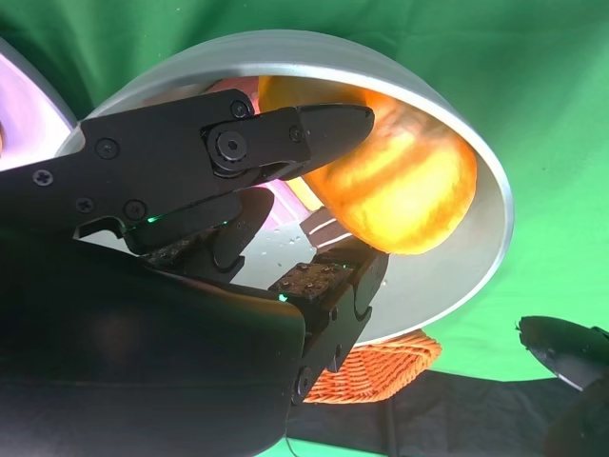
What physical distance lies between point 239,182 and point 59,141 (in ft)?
0.67

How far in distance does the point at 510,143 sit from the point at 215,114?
0.22 meters

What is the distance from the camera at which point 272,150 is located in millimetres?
86

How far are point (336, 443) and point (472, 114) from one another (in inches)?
30.02

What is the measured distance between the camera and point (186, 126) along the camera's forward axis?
76 millimetres

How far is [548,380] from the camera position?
839 mm

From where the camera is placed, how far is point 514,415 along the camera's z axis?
31.46 inches

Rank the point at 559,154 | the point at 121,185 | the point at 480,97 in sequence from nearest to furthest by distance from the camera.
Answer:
the point at 121,185
the point at 480,97
the point at 559,154

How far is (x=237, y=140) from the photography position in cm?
8.0

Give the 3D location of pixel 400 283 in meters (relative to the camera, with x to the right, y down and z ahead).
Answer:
(0.050, 0.031, 0.205)

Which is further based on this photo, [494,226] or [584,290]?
[584,290]

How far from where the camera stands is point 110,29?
0.598 feet

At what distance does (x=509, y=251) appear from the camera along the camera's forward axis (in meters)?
0.33

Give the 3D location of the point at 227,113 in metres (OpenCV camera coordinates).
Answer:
(-0.018, -0.025, 0.082)

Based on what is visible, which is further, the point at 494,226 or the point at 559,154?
the point at 559,154

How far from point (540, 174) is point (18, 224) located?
0.968 feet

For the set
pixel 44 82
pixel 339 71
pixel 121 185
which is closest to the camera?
pixel 121 185

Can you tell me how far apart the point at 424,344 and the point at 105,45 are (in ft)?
0.94

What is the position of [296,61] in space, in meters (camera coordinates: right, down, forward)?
(-0.003, -0.042, 0.094)

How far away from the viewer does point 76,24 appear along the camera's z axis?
0.18 m

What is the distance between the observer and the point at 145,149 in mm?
72

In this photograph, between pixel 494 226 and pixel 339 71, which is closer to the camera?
pixel 339 71

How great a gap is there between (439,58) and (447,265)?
0.11 metres
